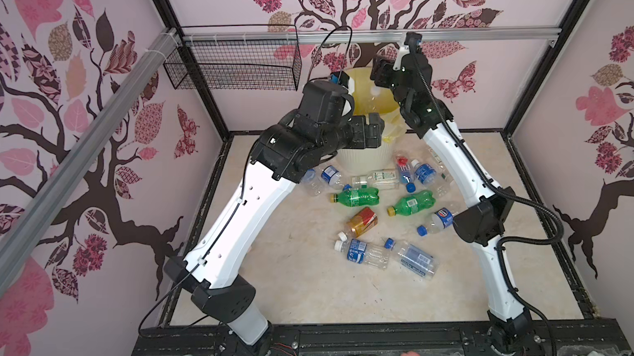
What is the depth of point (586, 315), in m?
0.820
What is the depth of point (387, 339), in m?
0.774
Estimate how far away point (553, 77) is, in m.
1.033
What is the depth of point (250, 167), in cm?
43.2
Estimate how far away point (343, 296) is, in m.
0.832
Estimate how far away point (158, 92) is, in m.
0.849
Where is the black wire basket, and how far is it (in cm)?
(235, 58), 96.2 cm
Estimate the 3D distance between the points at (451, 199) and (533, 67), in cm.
56.1
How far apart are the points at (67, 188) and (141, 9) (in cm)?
53.2
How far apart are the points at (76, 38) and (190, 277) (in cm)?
56.7
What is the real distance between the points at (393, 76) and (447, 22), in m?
0.381
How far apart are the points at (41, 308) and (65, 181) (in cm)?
23.0
